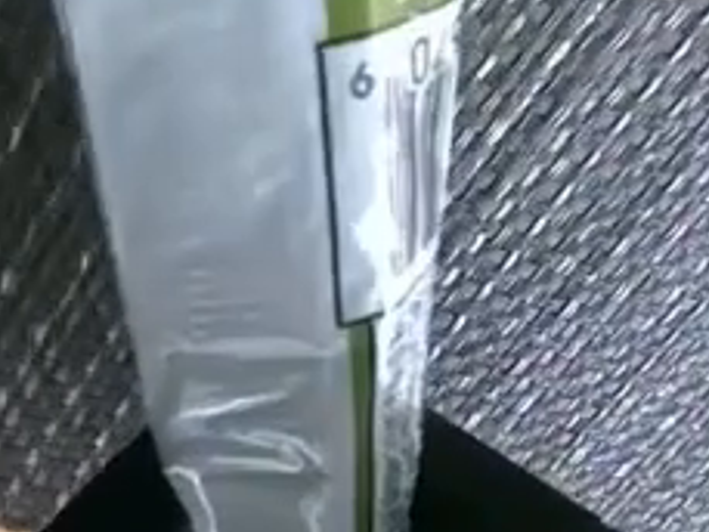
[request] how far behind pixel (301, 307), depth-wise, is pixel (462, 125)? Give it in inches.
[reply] 1.9 inches
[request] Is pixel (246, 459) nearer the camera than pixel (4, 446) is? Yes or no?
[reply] yes
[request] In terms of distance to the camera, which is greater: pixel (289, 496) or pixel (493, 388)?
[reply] pixel (493, 388)
